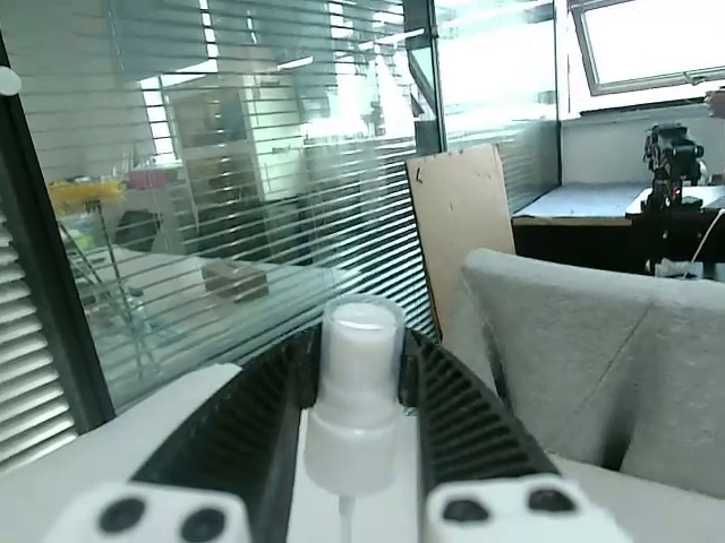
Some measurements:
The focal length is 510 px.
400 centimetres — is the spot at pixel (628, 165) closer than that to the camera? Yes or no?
yes
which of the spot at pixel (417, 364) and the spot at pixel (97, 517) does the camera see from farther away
the spot at pixel (417, 364)
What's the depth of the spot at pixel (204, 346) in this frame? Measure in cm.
88.8 centimetres
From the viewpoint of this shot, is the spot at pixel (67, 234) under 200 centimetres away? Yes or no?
yes
